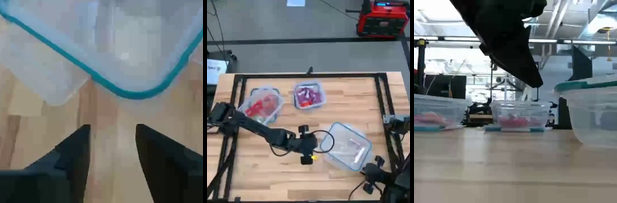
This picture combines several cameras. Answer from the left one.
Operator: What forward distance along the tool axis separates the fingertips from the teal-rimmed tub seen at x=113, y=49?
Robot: 6.8 inches in the pointing direction.
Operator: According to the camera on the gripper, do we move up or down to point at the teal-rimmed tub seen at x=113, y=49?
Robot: I'd say up.
